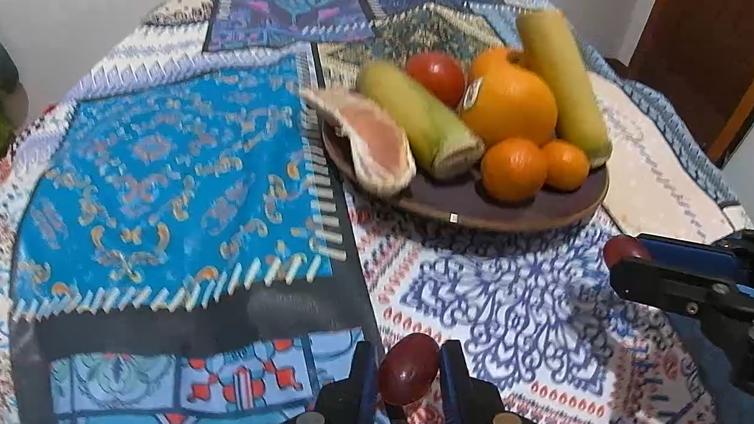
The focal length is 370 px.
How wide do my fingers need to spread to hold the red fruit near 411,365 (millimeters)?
I'd put it at 18mm.
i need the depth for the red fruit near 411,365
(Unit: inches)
Somewhere near 4.7in.
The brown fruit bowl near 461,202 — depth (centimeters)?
Looks like 19.6cm.
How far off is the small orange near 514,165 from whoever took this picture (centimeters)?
Roughly 18.1cm.
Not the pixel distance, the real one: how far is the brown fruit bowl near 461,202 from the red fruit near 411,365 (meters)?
Just about 0.105m.
